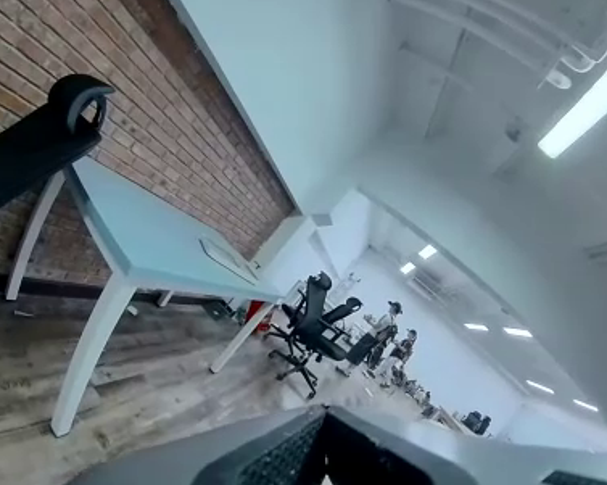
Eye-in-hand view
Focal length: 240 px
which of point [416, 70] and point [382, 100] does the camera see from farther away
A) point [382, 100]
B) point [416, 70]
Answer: A) point [382, 100]
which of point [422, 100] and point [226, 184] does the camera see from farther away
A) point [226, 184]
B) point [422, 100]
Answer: B) point [422, 100]
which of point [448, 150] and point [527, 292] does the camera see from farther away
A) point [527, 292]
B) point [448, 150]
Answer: B) point [448, 150]
